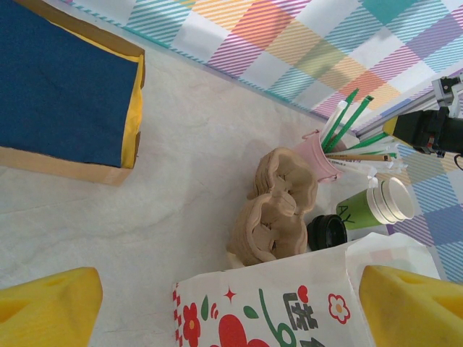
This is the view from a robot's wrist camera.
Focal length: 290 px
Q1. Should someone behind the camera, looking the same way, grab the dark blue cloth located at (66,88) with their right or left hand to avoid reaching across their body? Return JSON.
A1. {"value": "left"}

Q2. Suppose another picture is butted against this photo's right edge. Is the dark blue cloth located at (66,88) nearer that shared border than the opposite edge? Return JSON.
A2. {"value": "no"}

